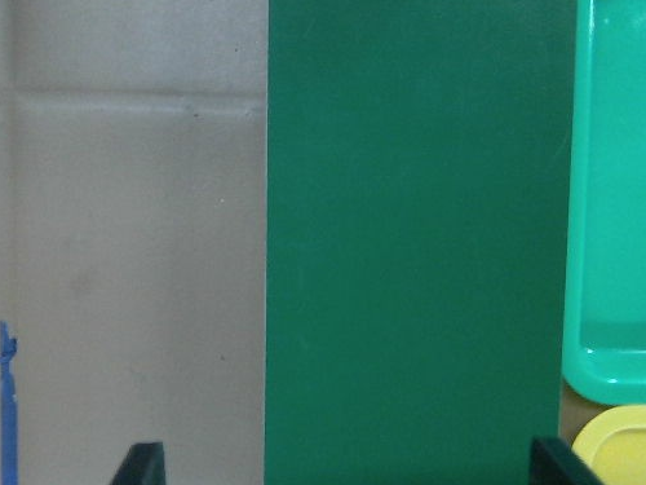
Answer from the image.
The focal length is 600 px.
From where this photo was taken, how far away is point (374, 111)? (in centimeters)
28.3 centimeters

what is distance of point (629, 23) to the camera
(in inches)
14.1 inches

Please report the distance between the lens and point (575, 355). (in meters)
0.346 meters

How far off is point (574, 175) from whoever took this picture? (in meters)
0.335 meters

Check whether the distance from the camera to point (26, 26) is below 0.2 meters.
No

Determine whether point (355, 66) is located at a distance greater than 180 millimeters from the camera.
Yes

